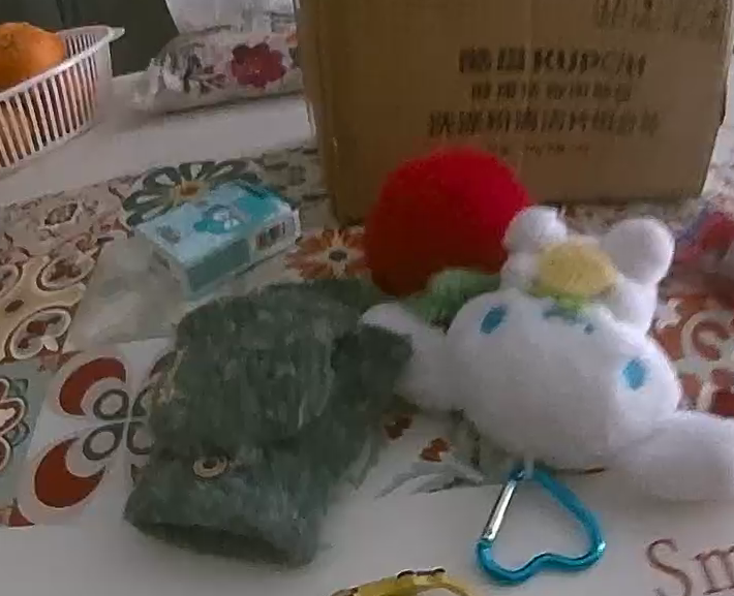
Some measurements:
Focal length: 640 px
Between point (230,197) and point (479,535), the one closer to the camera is point (479,535).
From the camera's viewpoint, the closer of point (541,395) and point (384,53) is point (541,395).
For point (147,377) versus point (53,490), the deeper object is point (147,377).
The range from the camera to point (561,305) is twenty centimetres.
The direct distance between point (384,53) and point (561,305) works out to sixteen centimetres.
